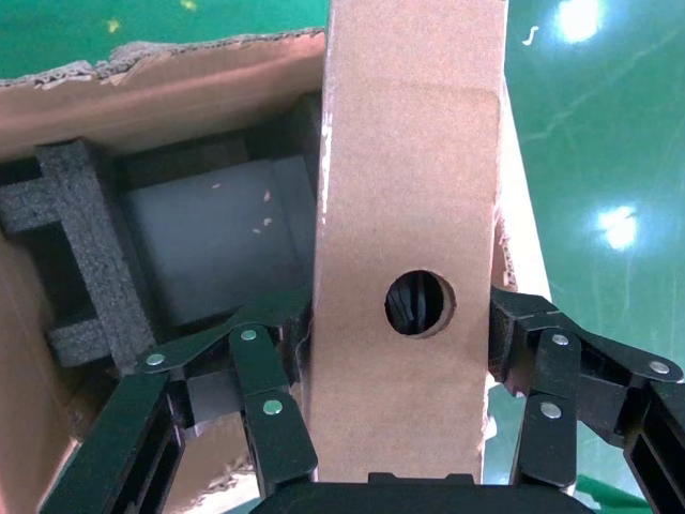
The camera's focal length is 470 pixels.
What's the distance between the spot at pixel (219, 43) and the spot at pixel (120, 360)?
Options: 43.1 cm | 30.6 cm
30.6 cm

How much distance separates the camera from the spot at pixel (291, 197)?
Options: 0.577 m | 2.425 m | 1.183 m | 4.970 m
0.577 m

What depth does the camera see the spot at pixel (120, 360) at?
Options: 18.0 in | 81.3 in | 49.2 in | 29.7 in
18.0 in

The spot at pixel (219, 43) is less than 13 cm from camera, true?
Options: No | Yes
No

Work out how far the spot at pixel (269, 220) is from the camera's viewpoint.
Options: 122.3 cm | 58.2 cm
58.2 cm

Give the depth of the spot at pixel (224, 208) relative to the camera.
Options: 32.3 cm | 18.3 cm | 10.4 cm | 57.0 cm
57.0 cm

